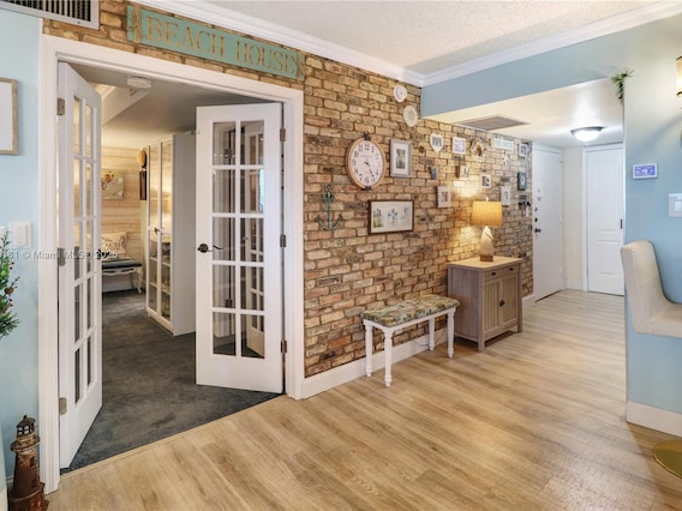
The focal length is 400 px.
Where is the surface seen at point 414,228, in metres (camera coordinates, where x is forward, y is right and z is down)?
(3.80, 0.70, -0.25)

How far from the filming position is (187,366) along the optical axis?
3.56m

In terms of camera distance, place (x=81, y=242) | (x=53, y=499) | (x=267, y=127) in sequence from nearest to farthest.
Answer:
(x=53, y=499) < (x=81, y=242) < (x=267, y=127)

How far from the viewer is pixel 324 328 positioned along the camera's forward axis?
3104 millimetres

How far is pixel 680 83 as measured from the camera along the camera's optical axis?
2.16m

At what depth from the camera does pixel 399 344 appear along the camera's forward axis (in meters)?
3.66

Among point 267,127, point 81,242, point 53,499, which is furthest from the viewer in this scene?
point 267,127

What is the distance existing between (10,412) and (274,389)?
154cm

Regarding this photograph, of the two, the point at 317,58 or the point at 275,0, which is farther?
the point at 317,58

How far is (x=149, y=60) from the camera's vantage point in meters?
2.25

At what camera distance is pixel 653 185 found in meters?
2.44

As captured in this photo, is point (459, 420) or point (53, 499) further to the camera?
point (459, 420)

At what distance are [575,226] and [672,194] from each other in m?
4.31

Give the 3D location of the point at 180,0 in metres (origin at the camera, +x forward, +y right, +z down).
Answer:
(2.30, -0.90, -1.44)

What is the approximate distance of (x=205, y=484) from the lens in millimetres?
2038

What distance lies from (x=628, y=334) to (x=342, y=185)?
2201 mm

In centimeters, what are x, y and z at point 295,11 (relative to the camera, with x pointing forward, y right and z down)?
(249, -28, -150)

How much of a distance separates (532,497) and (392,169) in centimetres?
254

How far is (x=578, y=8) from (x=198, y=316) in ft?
10.8

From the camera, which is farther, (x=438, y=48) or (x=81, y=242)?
(x=438, y=48)

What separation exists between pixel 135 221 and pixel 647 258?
281 inches

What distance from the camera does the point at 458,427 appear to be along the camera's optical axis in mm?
2514

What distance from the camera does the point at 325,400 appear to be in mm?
2930
